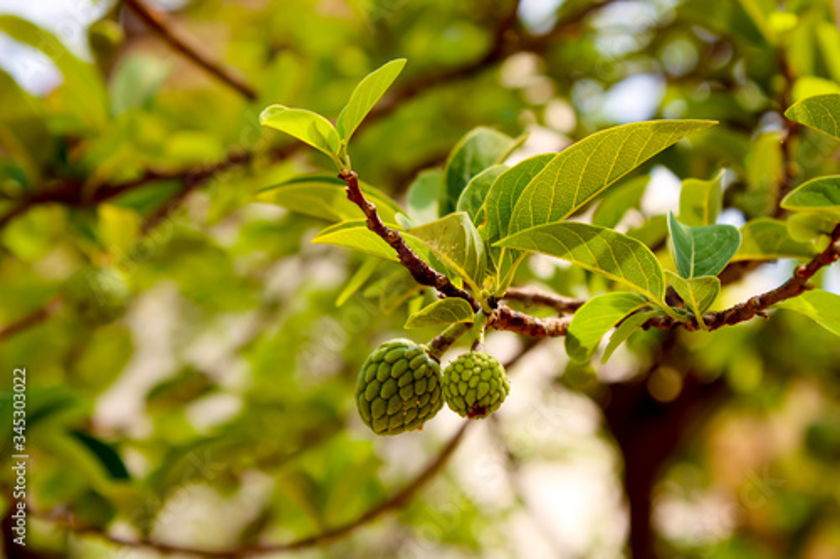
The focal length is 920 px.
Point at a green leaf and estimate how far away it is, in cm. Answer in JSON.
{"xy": [593, 168], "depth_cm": 32.6}
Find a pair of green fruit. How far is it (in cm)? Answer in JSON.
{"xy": [424, 386], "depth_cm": 34.6}
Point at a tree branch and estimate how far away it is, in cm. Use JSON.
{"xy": [402, 247], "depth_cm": 32.5}
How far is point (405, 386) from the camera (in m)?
0.343
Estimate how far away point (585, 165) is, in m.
0.325
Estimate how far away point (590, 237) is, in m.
0.326
